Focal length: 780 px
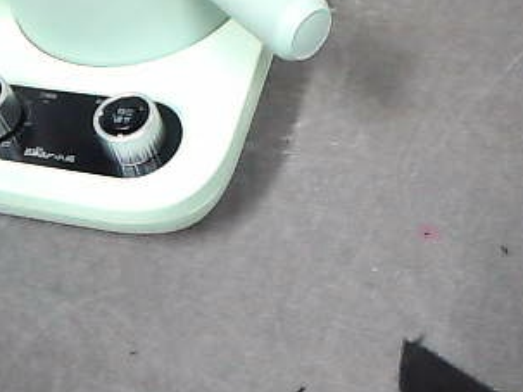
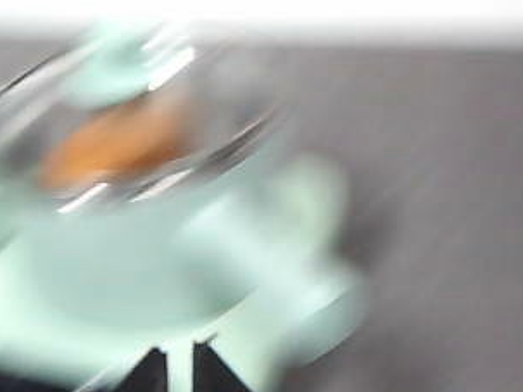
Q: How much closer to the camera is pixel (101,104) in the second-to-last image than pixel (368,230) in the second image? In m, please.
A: 0.117
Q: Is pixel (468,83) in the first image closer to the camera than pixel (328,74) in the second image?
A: yes
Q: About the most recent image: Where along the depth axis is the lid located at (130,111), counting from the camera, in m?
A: 0.388
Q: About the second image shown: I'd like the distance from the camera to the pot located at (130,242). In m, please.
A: 0.352
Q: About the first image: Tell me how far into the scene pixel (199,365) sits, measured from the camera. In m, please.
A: 0.385
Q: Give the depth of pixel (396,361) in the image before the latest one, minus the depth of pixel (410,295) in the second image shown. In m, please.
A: -0.099
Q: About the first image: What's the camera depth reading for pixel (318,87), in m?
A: 0.477
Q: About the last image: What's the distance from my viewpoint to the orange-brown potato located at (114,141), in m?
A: 0.378
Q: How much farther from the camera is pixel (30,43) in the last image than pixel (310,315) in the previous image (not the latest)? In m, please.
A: 0.450
